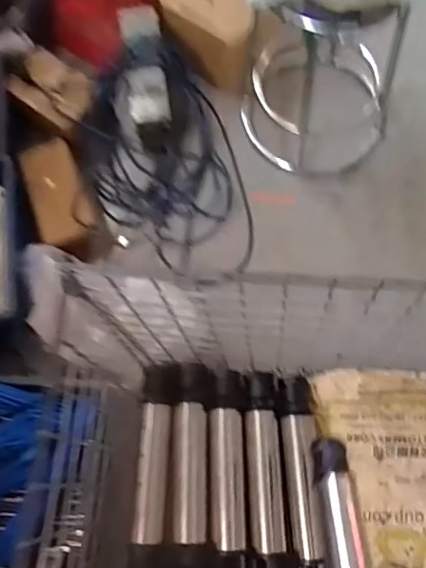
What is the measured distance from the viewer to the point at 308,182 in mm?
1417

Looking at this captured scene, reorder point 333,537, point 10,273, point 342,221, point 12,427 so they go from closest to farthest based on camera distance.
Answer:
point 333,537, point 12,427, point 10,273, point 342,221

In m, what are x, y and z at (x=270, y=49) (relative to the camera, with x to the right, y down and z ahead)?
(0.142, -0.570, 1.313)

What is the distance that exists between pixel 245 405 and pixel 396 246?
2.270 feet

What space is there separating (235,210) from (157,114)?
0.307 m

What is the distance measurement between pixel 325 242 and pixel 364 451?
56.7 centimetres

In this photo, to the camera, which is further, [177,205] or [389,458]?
[177,205]

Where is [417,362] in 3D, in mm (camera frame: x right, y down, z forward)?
(444, 169, 1120)

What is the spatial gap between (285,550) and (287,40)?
3.696ft

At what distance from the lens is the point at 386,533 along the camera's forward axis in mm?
917

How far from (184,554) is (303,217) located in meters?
0.866

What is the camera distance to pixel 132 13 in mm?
1392

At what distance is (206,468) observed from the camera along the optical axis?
0.927m

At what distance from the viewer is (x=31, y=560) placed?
31.63 inches

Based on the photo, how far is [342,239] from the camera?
131.5 cm

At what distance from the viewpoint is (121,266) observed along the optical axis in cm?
135.8

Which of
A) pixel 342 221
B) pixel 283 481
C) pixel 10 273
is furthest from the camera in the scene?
pixel 342 221

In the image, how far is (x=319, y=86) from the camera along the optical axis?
140.2cm

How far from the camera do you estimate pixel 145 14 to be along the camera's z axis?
138.3 cm

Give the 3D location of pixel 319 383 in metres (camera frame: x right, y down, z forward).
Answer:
(0.205, 0.191, 0.999)

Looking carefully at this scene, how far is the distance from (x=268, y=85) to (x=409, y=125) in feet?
1.291

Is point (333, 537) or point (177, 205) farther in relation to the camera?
point (177, 205)
